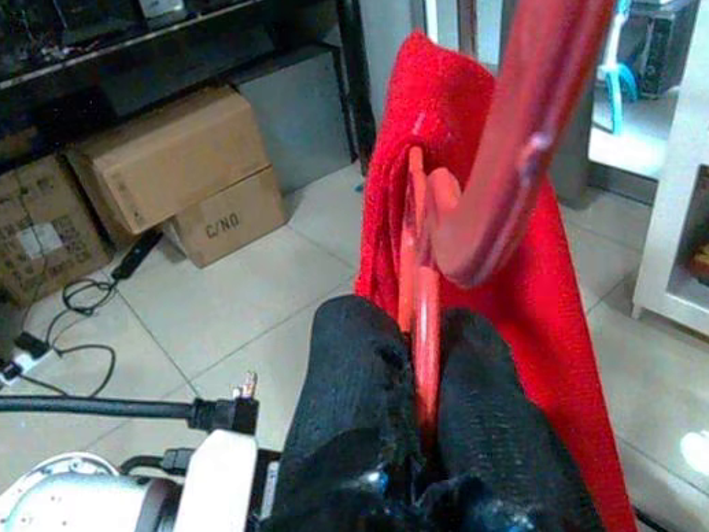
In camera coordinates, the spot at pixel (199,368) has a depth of 129 centimetres.
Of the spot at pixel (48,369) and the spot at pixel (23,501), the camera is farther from the spot at pixel (48,369).
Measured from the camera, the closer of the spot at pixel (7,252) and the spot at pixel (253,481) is the spot at pixel (253,481).
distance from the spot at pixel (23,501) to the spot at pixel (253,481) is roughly 10 centimetres
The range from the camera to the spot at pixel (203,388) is 123 centimetres.
